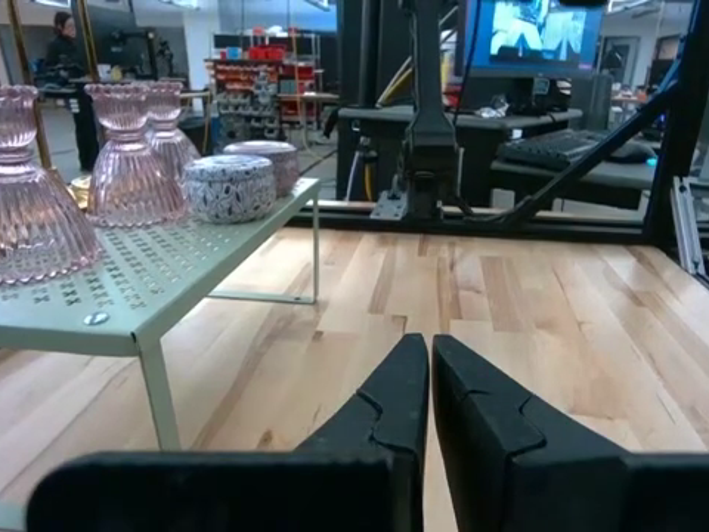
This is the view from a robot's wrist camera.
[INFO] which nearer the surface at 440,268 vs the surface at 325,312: the surface at 325,312
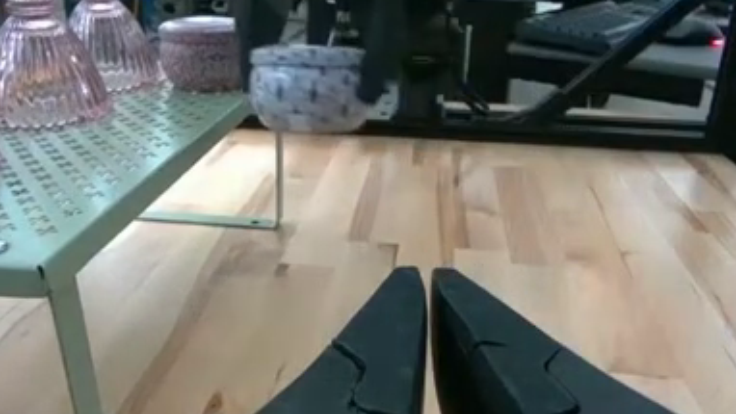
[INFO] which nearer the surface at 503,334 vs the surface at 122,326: the surface at 503,334
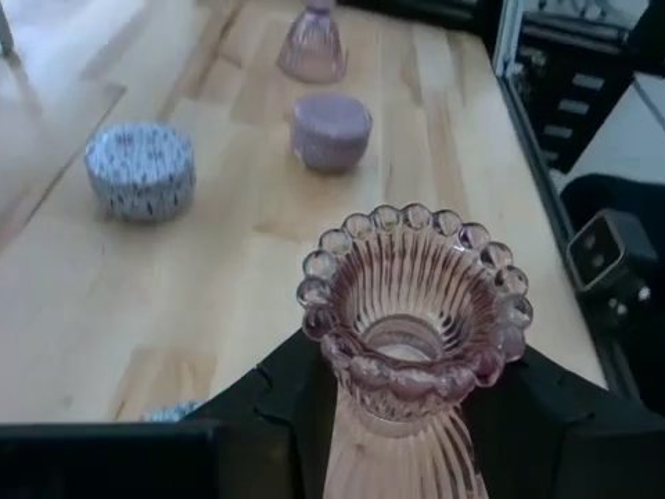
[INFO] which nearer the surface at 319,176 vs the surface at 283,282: the surface at 283,282
